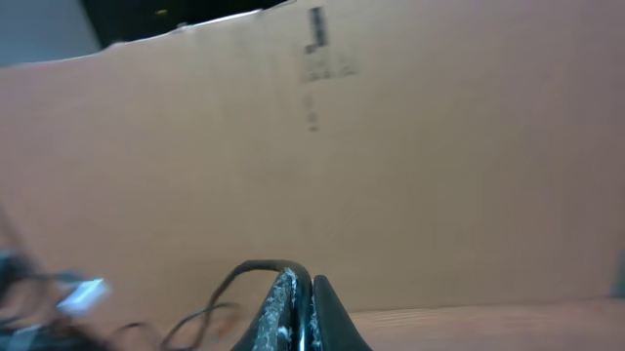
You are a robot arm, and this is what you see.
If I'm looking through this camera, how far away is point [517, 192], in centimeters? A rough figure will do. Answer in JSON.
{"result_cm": 65}

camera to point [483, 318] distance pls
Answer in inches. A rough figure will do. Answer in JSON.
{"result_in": 29}

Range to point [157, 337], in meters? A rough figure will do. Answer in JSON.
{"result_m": 0.91}

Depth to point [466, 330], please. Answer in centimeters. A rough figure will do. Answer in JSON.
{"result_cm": 73}

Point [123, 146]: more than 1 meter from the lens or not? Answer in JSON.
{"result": false}

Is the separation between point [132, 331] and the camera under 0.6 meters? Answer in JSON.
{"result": false}

